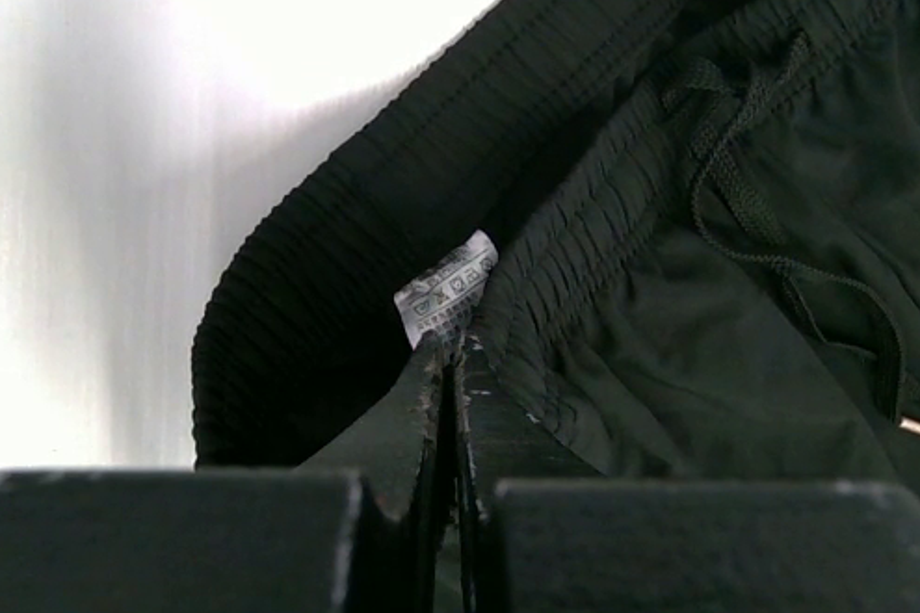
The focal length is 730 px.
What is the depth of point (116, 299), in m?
0.198
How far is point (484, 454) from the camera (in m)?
0.085
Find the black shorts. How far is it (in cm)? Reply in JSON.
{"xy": [748, 366], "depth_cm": 21.4}
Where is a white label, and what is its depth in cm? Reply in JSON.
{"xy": [446, 288], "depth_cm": 17.9}
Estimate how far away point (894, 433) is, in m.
0.258
